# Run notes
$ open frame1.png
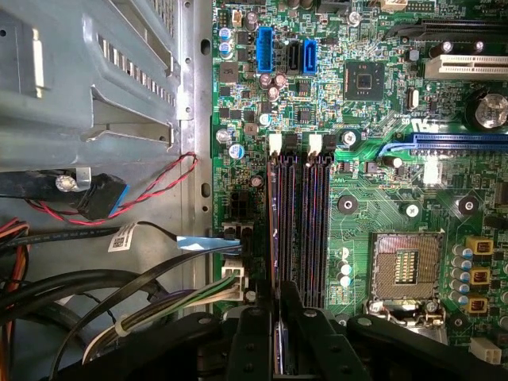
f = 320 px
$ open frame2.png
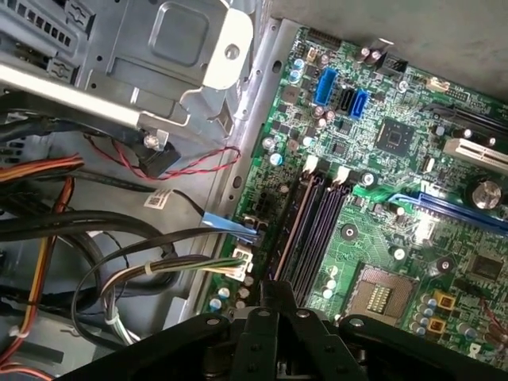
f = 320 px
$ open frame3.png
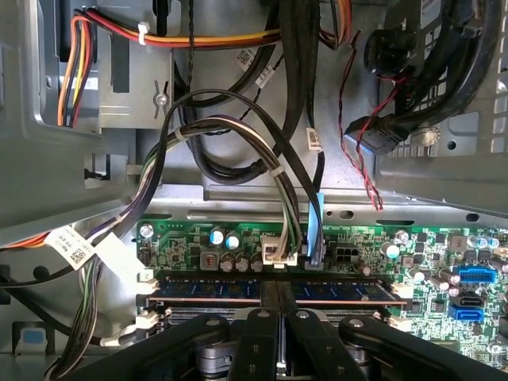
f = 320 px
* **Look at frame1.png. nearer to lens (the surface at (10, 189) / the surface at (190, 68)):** The surface at (10, 189)
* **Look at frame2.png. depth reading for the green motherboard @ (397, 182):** 22 cm
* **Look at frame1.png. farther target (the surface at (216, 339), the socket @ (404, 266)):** The socket @ (404, 266)
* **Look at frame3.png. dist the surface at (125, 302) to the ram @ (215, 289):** 7 cm
